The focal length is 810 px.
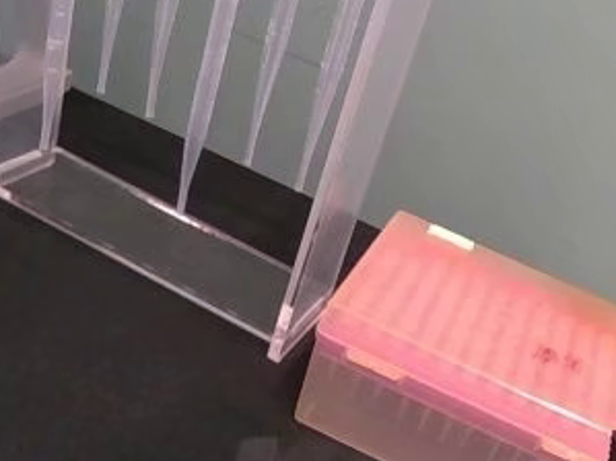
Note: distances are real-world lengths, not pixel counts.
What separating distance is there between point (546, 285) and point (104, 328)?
0.168 meters

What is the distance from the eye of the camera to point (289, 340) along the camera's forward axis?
0.320 meters

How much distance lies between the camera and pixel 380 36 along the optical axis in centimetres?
24.7

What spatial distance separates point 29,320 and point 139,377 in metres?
0.047

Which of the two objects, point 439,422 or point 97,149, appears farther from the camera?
point 97,149

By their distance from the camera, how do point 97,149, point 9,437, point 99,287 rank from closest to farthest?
point 9,437, point 99,287, point 97,149

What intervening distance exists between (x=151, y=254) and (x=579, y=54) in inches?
16.38

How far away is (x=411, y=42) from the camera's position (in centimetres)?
27.5

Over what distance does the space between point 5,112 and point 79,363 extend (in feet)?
0.382

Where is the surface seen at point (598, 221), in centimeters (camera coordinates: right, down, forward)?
(24.8, -0.8, 67.3)

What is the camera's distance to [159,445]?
0.890 ft

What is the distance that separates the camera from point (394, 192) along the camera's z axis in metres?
0.743

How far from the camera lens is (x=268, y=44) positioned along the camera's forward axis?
0.293m

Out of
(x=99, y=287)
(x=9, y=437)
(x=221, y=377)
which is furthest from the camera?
(x=99, y=287)

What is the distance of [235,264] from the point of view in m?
0.352

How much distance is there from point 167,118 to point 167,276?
19.28 inches

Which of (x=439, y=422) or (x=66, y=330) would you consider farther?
(x=66, y=330)

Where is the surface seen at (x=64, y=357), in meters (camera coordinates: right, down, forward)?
(-0.084, 0.044, 0.294)

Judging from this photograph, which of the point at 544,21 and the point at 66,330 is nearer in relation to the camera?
the point at 66,330

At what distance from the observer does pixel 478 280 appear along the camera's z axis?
0.982 feet

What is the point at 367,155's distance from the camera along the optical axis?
296 millimetres

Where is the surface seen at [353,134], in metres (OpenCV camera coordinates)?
(0.016, -0.032, 0.273)

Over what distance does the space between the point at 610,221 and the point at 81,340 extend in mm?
500
